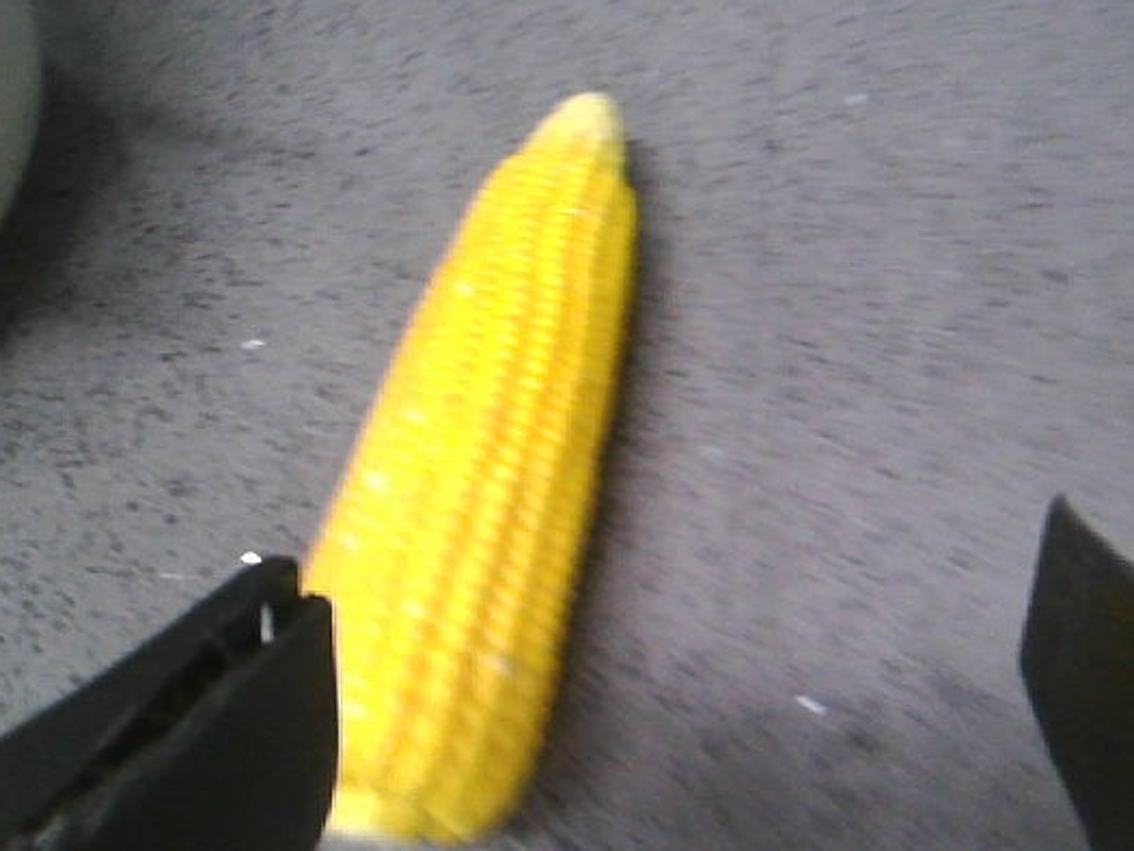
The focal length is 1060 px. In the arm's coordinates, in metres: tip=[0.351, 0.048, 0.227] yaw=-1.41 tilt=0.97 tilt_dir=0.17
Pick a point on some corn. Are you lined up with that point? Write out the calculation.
Corn: at (447, 552)
Spot straight below the gripper: (689, 837)
Gap right in the image ≈ -0.044 m
Gap up in the image ≈ 0.040 m
Image right, in the arm's axes = (cos(yaw), sin(yaw)) = (cos(-1.41), sin(-1.41)) = (0.160, -0.987)
Image up, in the arm's axes = (-sin(yaw), cos(yaw)) = (0.987, 0.160)
Move = gap right × image right + gap up × image up = -0.044 × (0.160, -0.987) + 0.040 × (0.987, 0.160) = (0.032, 0.050) m
New position = tip + move = (0.351, 0.048) + (0.032, 0.050) = (0.383, 0.098) m
Distance to move = √(0.032² + 0.050²) = 0.059 m
Lined up (within 0.02 m)? 0.059 ≥ 0.02, so no
